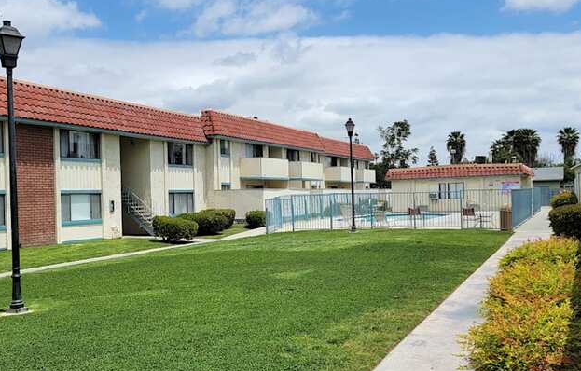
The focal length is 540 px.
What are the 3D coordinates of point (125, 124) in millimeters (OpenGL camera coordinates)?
(-8135, 3009, -26578)

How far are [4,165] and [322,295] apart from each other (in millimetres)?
17282

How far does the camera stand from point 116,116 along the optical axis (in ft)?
86.7

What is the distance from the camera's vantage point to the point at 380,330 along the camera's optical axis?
6.55 m

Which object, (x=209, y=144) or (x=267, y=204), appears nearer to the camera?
(x=267, y=204)

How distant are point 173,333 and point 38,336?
1864 mm

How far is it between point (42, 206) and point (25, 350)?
17627 mm

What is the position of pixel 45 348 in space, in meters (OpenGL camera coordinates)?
(-2.92, -1.94, -6.40)

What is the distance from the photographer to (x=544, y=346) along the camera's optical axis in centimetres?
403

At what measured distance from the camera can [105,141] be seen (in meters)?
26.0

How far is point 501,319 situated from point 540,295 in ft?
4.17

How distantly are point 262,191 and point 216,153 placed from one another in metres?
3.70

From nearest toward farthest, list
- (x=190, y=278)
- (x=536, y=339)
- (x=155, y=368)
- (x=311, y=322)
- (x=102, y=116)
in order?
(x=536, y=339) → (x=155, y=368) → (x=311, y=322) → (x=190, y=278) → (x=102, y=116)

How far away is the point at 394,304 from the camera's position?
7.97 meters

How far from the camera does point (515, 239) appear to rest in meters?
18.0

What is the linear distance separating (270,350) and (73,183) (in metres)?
20.7

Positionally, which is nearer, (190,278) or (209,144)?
(190,278)

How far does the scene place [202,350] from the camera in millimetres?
5971

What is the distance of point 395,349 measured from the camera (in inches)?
230

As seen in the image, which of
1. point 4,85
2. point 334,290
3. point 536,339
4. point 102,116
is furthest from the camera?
point 102,116

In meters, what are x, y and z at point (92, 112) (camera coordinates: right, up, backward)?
(-9.20, 3.41, -25.09)

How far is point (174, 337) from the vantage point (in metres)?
6.54

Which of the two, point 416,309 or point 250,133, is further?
point 250,133
